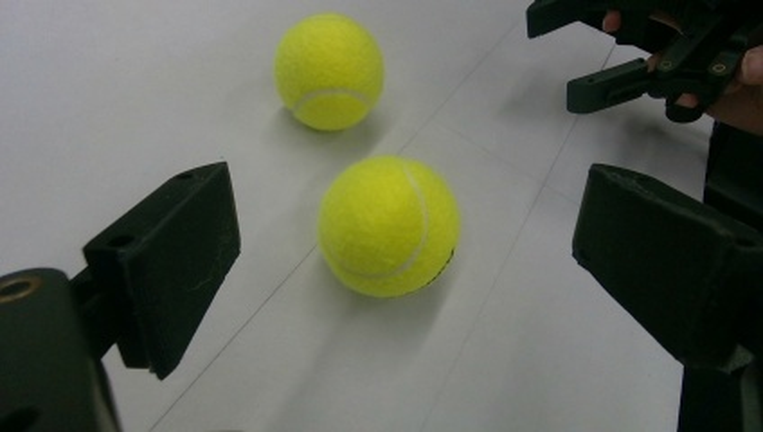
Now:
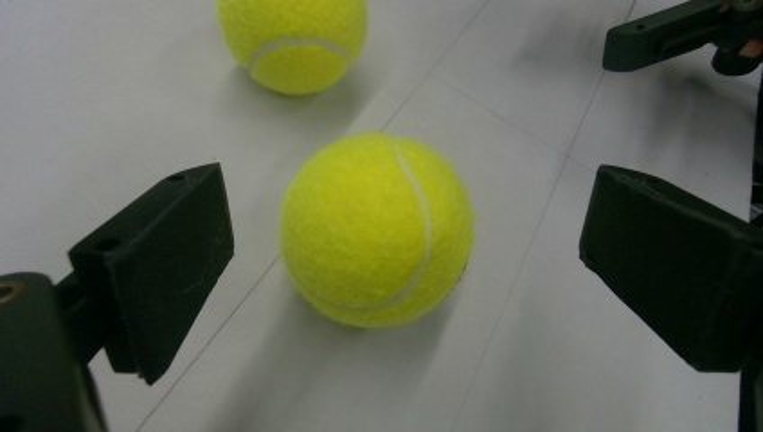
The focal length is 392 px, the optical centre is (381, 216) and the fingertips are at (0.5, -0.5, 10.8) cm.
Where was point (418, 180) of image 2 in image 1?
[418, 185]
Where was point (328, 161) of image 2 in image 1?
[355, 171]
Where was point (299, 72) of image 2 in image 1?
[331, 114]
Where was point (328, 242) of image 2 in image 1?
[355, 225]
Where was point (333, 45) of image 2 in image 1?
[358, 95]
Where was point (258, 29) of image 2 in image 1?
[304, 82]
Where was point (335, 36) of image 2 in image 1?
[360, 88]
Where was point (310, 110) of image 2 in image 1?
[337, 143]
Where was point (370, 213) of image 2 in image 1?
[385, 205]
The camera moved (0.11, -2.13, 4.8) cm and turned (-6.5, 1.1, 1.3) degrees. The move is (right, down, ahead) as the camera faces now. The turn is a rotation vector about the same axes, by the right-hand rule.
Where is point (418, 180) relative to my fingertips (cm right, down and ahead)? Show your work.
In image 1: (418, 185)
Lens distortion: small
With the camera's turn undone = (418, 185) rotated by (6.5, -1.1, -1.3) degrees = (410, 139)
Parallax in y = 139 - 180 = -41 px
Pixels from centre = 139 - 216 = -77 px
Depth = (focal length * move down - pixels from centre * move ahead) / parallax = (392 * (-2.13) - (-77) * 4.8) / (-41) = (-834.96 - (-369.6)) / (-41) = -465.36 / (-41) = 11.4 cm
Right of the camera = (x - centre x) * depth / focal length = (418 - 381) * 11.4 / 392 = 1.1 cm
Down from the camera = (y - centre y) * depth / focal length = (180 - 216) * 11.4 / 392 = -1.0 cm
Offset = (right, down, depth) - fingertips = (1.1, -1.0, 11.4) - (0.5, -0.5, 10.8) = (0.6, -0.5, 0.6) cm
Between the fingers? maybe
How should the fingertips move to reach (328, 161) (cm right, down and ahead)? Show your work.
In image 1: (355, 171)
Lens distortion: small
With the camera's turn undone = (355, 171) rotated by (6.5, -1.1, -1.3) degrees = (345, 126)
Parallax in y = 126 - 161 = -35 px
Pixels from centre = 126 - 216 = -90 px
Depth = (focal length * move down - pixels from centre * move ahead) / parallax = (392 * (-2.13) - (-90) * 4.8) / (-35) = (-834.96 - (-432)) / (-35) = -402.96 / (-35) = 11.5 cm
Right of the camera = (x - centre x) * depth / focal length = (328 - 381) * 11.5 / 392 = -1.6 cm
Down from the camera = (y - centre y) * depth / focal length = (161 - 216) * 11.5 / 392 = -1.6 cm
Offset = (right, down, depth) - fingertips = (-1.6, -1.6, 11.5) - (0.5, -0.5, 10.8) = (-2.1, -1.1, 0.7) cm
Between the fingers? maybe
